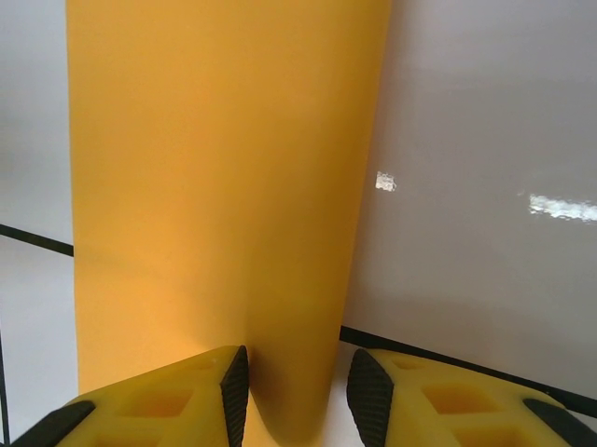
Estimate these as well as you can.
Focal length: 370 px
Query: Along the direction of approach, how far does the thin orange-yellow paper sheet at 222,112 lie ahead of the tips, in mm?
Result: Close to 19 mm.
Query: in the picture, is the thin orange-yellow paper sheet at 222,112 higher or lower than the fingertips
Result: In the picture, the thin orange-yellow paper sheet at 222,112 appears higher than the fingertips.
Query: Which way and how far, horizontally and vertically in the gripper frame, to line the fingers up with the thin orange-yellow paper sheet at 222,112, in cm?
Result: Aligning the claw with the thin orange-yellow paper sheet at 222,112 in the end effector's frame takes 2.0 cm to the left and 5.8 cm up.
